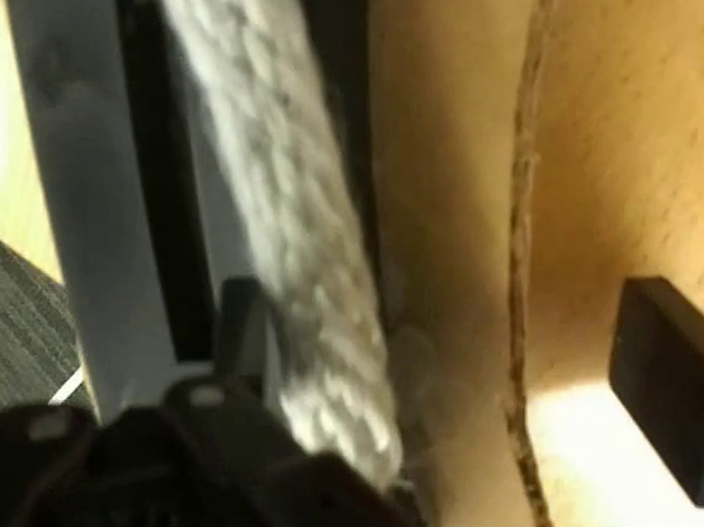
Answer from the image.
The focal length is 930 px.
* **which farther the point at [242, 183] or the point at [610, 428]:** the point at [610, 428]
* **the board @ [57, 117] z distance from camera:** 174mm
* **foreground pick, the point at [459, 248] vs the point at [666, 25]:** the point at [459, 248]
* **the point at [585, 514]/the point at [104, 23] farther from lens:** the point at [585, 514]
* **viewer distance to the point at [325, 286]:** 148mm
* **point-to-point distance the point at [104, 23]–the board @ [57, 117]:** 23mm
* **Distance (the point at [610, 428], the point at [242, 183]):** 123mm
